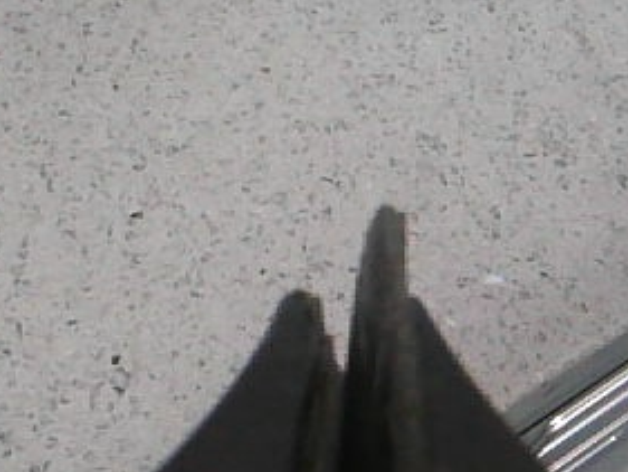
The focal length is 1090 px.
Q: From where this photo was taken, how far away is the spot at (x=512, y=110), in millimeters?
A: The depth is 334 mm.
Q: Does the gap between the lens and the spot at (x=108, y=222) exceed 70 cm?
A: No.
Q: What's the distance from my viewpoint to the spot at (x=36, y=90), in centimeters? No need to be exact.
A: Roughly 33 cm.
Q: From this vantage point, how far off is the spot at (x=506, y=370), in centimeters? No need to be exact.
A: Depth: 30 cm.
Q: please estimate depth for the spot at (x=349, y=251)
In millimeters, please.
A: 310 mm.
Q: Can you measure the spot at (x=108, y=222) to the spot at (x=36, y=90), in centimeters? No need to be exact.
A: About 5 cm, straight-line.
